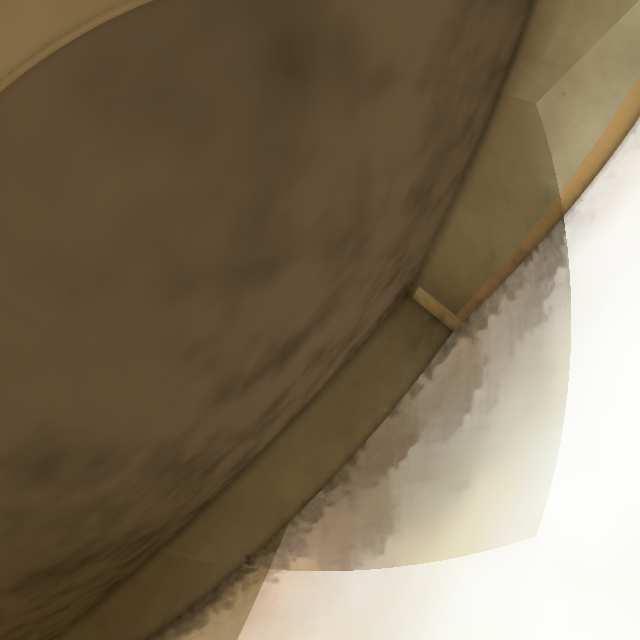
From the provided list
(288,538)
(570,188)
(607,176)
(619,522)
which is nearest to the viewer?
(619,522)

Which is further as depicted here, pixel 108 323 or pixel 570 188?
pixel 570 188

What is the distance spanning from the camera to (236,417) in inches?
26.39

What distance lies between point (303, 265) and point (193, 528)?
142.1 cm

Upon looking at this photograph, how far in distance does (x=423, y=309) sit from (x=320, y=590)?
4.758 ft

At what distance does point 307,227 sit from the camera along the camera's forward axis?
366mm

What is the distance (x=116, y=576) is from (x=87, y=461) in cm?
121.9

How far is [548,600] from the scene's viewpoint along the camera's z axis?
0.09 meters

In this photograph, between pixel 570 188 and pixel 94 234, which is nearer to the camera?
pixel 94 234

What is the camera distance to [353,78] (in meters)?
0.23

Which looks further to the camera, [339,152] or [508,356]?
[508,356]

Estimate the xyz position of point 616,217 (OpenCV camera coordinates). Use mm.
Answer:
(439, -152, 311)

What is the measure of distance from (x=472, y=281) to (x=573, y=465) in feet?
3.82

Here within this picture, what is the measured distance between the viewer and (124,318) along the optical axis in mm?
222

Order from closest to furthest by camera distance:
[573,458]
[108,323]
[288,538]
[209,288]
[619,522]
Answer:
[619,522]
[573,458]
[108,323]
[209,288]
[288,538]

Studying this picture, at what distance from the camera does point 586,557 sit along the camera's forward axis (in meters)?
0.09

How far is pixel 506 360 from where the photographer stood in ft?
1.51

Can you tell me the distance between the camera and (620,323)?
0.20m

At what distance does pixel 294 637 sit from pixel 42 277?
17.12 inches

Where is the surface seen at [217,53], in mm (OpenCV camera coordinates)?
(-59, -153, 132)

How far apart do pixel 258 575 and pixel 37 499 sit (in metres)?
0.72

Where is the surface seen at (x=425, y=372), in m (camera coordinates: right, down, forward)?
(0.479, 0.239, 1.387)

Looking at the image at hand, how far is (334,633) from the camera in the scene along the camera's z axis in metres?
0.21
